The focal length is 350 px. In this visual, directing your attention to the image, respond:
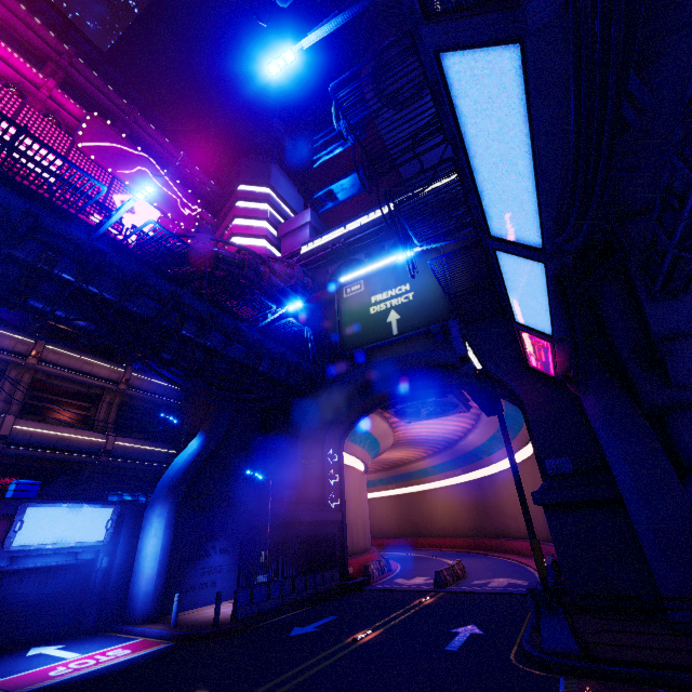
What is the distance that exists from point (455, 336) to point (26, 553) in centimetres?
1775

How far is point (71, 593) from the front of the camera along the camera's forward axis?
1466cm

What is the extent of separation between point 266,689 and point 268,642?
12.8 ft

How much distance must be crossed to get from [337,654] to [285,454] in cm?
1279

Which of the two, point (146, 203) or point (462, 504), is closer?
point (146, 203)

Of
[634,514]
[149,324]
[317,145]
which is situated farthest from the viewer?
[317,145]

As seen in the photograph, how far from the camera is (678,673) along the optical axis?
23.6ft

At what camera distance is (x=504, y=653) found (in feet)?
30.6

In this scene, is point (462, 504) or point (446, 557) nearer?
point (446, 557)

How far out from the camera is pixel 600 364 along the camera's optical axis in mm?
14922

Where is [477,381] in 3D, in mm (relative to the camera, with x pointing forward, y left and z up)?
(7867, -2987, -799)

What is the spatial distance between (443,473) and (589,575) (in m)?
37.1

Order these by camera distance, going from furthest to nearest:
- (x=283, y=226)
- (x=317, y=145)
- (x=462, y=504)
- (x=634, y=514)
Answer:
1. (x=317, y=145)
2. (x=462, y=504)
3. (x=283, y=226)
4. (x=634, y=514)

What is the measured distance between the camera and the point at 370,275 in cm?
2339

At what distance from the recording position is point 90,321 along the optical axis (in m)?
13.3

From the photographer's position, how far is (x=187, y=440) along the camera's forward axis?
2497 cm

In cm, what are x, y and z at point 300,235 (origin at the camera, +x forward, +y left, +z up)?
(3350, 445, 1073)

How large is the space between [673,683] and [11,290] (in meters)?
20.3

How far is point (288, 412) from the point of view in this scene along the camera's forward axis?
23344 mm

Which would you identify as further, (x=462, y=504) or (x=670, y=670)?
(x=462, y=504)

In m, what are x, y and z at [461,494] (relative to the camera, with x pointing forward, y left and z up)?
(45.16, -15.03, -19.40)

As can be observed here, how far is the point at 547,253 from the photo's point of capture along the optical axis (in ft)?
26.0

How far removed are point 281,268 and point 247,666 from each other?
71.7ft
